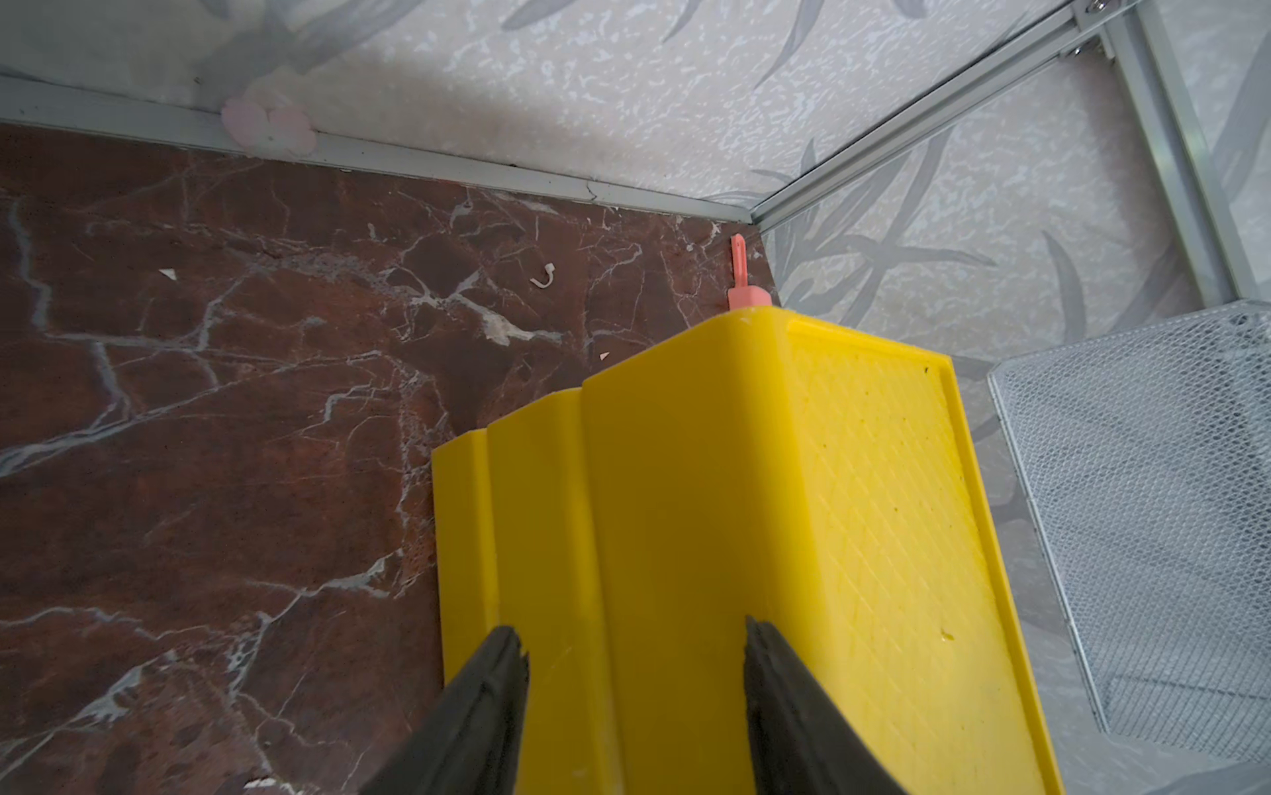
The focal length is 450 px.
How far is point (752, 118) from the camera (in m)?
0.450
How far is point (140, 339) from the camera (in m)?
0.196
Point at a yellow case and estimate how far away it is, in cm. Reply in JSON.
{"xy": [752, 473], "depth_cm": 10.2}
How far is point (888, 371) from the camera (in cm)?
16.6
